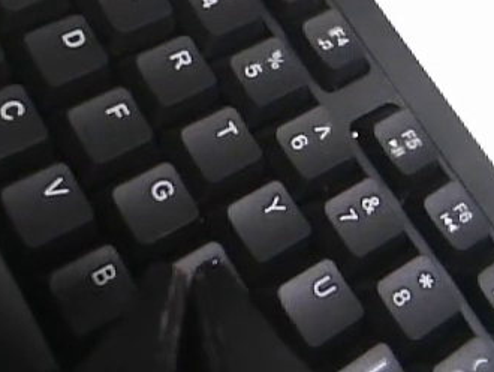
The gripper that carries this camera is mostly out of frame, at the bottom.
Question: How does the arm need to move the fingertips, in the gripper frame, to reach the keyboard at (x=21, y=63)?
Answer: In the end effector's own frame, reaching the keyboard takes a move of 3.3 centimetres to the left, 3.7 centimetres up and 4.9 centimetres forward.

